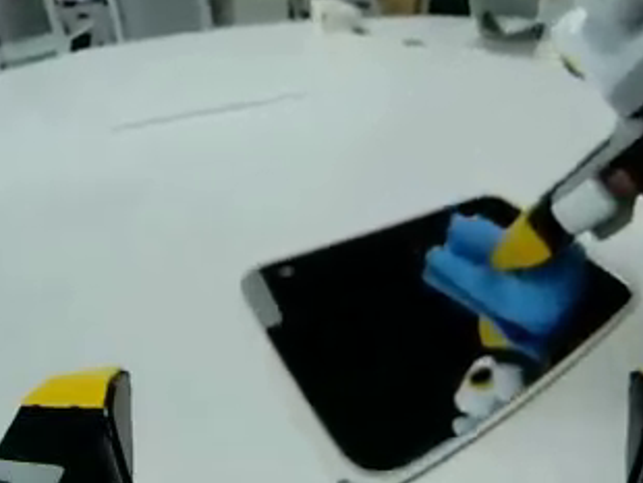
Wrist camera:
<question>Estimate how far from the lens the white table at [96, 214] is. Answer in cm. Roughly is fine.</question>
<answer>35 cm</answer>
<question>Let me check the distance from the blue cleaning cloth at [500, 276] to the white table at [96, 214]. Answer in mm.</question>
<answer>321 mm</answer>
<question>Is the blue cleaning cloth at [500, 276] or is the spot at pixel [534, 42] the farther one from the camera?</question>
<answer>the spot at pixel [534, 42]</answer>
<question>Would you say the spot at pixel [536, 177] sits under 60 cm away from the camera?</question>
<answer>yes</answer>
